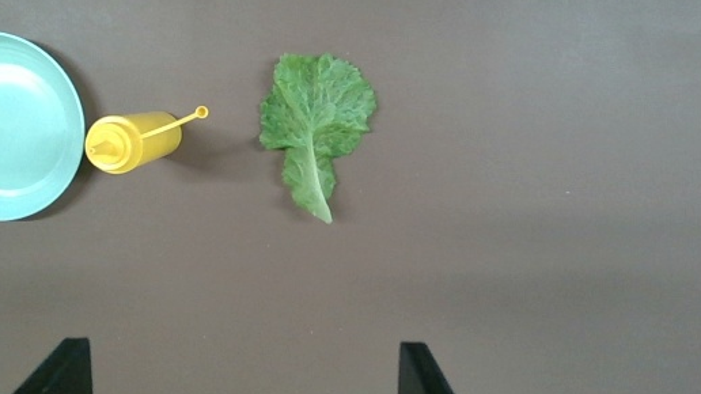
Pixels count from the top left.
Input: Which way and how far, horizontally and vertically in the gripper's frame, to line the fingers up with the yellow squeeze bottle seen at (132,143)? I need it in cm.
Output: left: 10.7; up: 4.5
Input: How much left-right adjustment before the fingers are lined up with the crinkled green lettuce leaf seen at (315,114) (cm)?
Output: right: 4.6
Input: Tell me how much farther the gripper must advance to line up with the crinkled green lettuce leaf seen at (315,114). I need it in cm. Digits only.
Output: 38.0
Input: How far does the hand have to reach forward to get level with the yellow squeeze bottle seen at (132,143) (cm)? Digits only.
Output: 26.1
